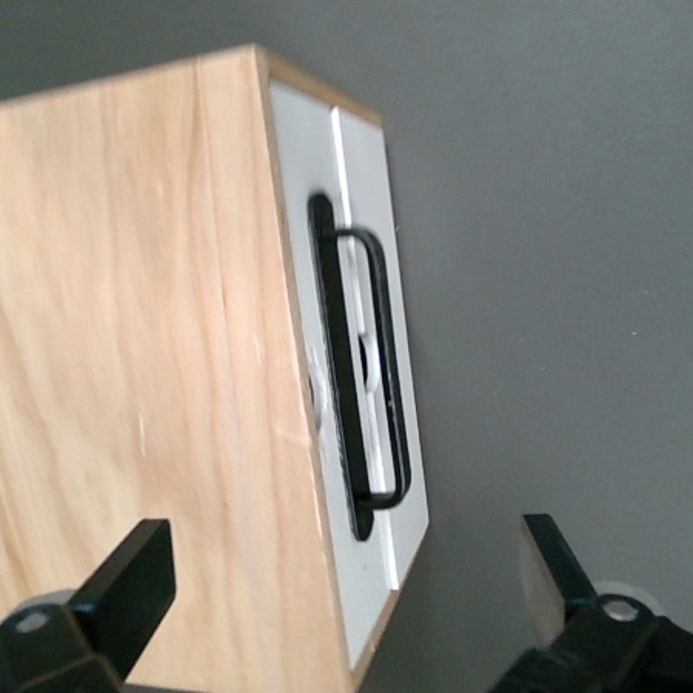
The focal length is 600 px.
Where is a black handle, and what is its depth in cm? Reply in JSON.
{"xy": [362, 501], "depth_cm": 34.8}
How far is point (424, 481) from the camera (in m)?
0.508
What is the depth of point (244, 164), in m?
0.281
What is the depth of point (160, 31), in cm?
51.2
